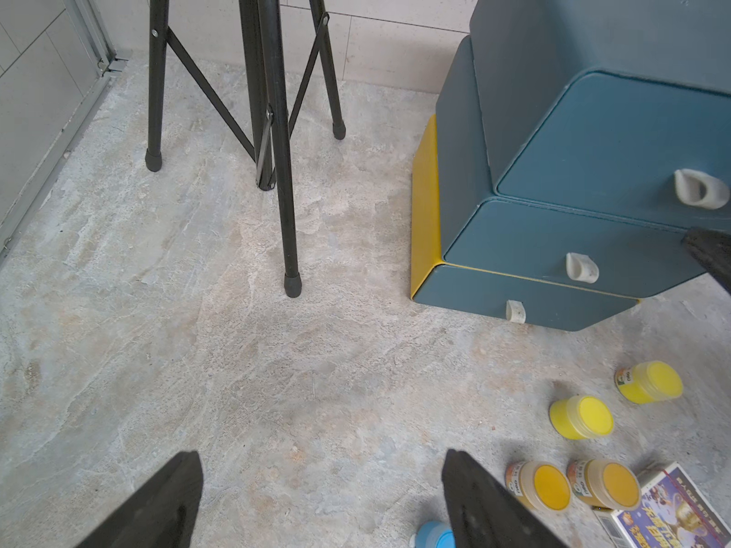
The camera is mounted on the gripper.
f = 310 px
In three-dimensional space, how far apart are point 547,194 and the floor at 182,331? A rough figure will do. 305 millimetres.
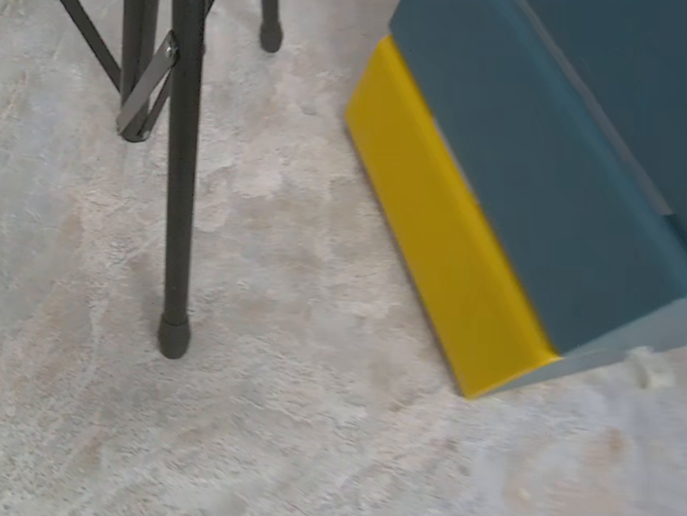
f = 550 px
In three-dimensional space, how far apart are the tripod at 181,143 and point 643,298? A rough figure will do. 178 millimetres.
